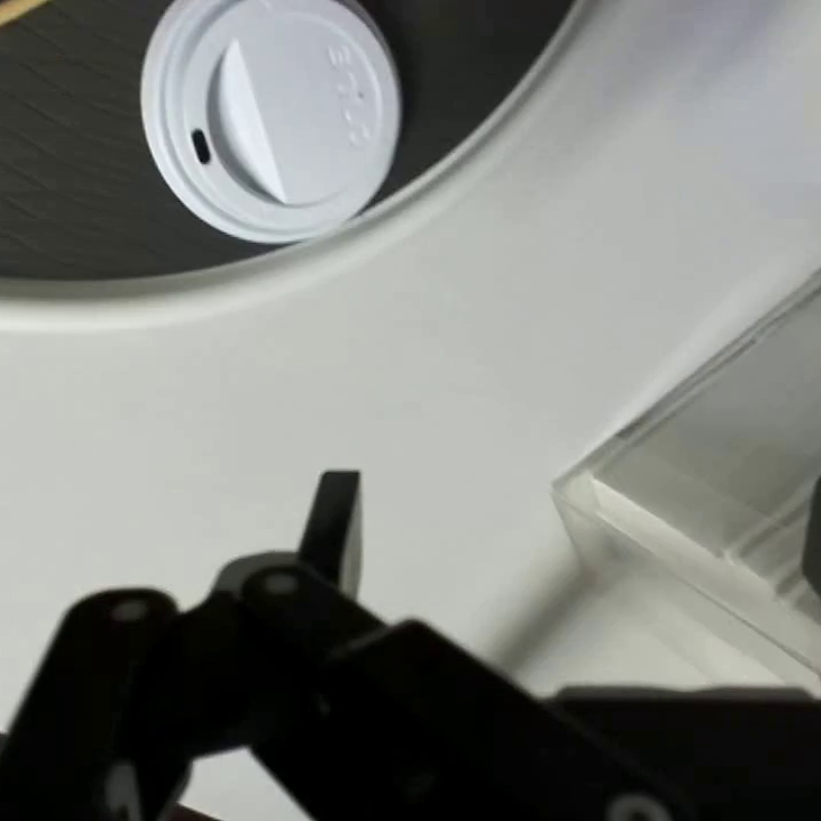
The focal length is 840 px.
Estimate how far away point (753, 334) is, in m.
0.483
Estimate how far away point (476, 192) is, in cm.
36.3
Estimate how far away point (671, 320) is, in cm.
45.3
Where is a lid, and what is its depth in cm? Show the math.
Location: (270, 89)
Endpoints: (144, 121), (398, 121)
Apparent size = 398 - 144 = 254 px
Real size: about 8.8 cm
Distance = focal length * real size / apparent size = 840 * 8.8 / 254 = 29.1 cm
